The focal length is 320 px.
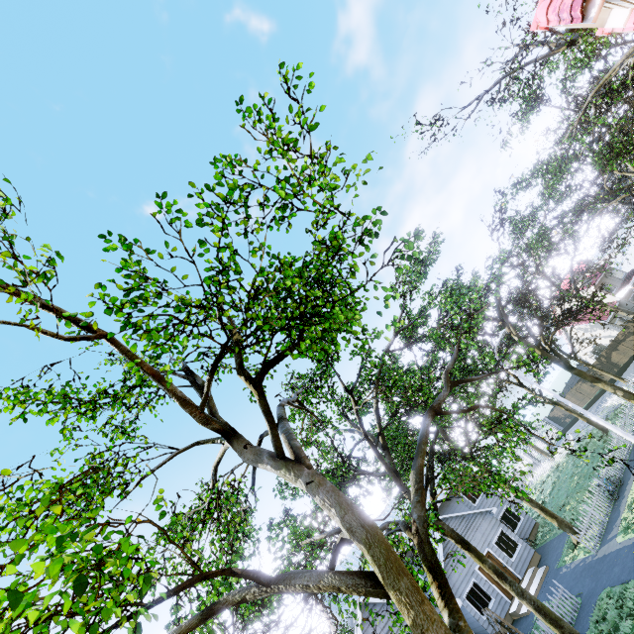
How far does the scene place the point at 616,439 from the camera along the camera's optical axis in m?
19.6

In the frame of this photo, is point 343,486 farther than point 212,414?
Yes

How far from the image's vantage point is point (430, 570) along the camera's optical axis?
449cm

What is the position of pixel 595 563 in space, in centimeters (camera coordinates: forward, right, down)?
(1475, 1298, 1145)

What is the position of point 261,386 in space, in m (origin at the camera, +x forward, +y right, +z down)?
(5.98, -1.06, 1.32)

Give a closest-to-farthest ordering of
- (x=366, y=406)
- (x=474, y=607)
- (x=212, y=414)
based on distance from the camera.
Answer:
(x=212, y=414)
(x=474, y=607)
(x=366, y=406)

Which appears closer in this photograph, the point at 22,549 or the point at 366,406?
the point at 22,549

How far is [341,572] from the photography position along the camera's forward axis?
4.70 meters

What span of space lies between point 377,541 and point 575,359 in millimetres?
30406

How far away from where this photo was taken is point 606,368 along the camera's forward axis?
36250 millimetres

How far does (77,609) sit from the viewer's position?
2.66 metres

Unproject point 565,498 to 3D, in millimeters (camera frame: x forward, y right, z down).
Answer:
(23734, 18580, 13610)

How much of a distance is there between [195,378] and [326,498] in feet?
14.2

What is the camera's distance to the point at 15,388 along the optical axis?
23.2 ft

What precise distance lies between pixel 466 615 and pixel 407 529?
21.5m

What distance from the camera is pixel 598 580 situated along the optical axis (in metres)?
13.7

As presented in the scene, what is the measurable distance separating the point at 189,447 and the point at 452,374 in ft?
51.1

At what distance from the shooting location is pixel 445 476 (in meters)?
11.6

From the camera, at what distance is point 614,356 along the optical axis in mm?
35156

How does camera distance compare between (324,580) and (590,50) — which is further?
(590,50)

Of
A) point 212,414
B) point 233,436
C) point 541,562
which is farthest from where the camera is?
point 541,562

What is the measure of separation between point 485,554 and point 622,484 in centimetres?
921

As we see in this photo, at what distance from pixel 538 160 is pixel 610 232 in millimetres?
33281
